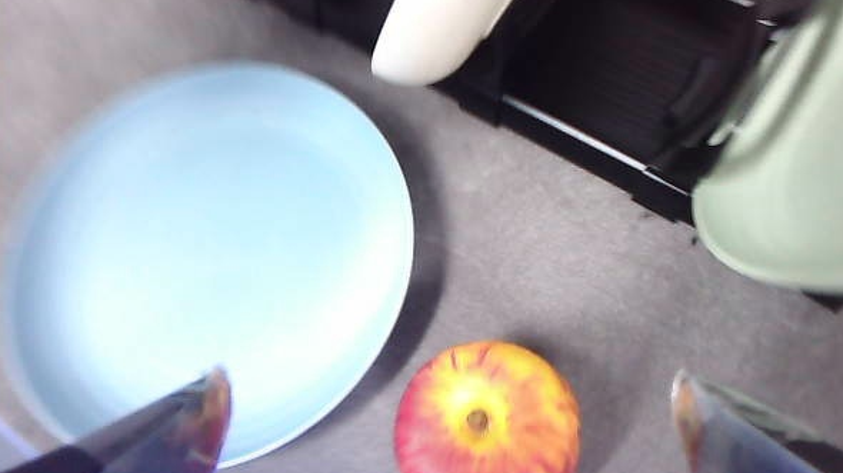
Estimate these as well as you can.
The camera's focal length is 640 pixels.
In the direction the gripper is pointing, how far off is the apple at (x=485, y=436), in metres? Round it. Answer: Roughly 0.07 metres.
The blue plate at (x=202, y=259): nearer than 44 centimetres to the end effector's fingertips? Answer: Yes.
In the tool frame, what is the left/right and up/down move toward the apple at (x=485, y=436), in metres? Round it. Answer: 0.01 metres to the right and 0.06 metres down.
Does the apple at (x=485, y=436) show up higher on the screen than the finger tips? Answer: No.
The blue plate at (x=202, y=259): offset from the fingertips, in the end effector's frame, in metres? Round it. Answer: 0.13 metres to the left, 0.04 metres down and 0.19 metres forward.
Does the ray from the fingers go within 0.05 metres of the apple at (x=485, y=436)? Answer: No.
